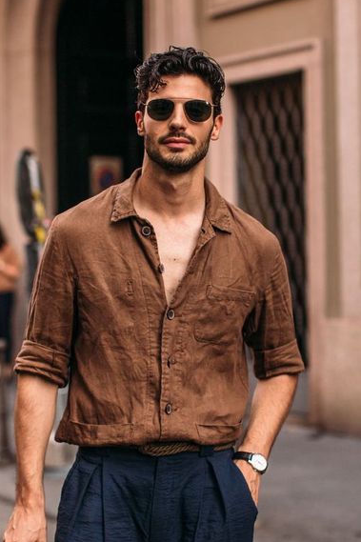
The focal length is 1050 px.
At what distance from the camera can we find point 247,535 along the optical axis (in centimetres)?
268

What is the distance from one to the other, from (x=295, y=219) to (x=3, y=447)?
11.6 ft

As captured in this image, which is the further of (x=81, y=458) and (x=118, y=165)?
(x=118, y=165)

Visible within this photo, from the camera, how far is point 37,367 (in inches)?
103

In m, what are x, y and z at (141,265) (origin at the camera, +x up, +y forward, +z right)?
(0.01, 2.64, -0.10)

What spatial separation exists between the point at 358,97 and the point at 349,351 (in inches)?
86.7

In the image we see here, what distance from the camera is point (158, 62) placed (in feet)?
8.67

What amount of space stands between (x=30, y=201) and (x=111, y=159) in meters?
6.69

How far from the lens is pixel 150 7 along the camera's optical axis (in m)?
11.4

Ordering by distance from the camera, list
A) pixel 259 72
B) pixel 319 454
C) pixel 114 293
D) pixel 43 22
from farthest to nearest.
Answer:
1. pixel 43 22
2. pixel 259 72
3. pixel 319 454
4. pixel 114 293

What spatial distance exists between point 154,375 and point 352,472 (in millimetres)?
5559

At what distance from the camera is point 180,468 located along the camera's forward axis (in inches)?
102

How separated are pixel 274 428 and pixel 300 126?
741 cm

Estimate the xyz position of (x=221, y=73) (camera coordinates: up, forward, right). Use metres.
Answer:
(0.51, 2.71, 0.11)

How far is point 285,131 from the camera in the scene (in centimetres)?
1013

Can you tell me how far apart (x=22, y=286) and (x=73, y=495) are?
11408 millimetres

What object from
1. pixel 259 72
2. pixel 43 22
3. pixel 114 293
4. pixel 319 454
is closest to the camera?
pixel 114 293

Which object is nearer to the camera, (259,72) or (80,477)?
(80,477)

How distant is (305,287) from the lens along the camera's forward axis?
10.1 metres

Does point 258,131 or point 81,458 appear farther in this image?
point 258,131

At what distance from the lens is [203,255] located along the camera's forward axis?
269 cm

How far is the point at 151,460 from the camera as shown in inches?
102

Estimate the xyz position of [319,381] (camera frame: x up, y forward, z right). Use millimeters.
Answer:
(-997, 9428, 1255)
